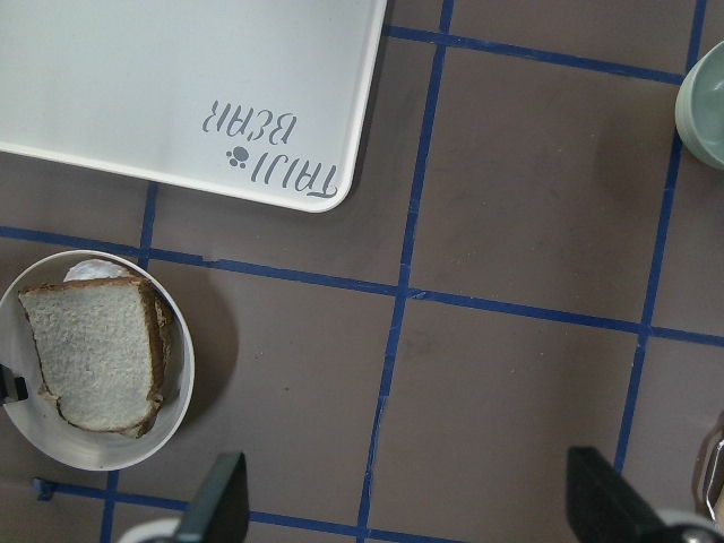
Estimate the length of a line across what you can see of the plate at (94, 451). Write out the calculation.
Actual span ≈ 20.1 cm
Edges: (97, 251), (97, 470)
Apparent span = 470 − 251 = 219 px
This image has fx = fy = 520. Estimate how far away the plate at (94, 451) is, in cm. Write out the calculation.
Depth = focal length × actual span / apparent span = 520 × 20.1 / 219 = 47.7 cm
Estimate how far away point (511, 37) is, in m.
0.483
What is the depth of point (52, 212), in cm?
48.7
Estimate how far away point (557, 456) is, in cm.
50.7
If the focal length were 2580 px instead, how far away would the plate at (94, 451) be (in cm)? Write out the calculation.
Depth = focal length × actual span / apparent span = 2580 × 20.1 / 219 = 236.8 cm
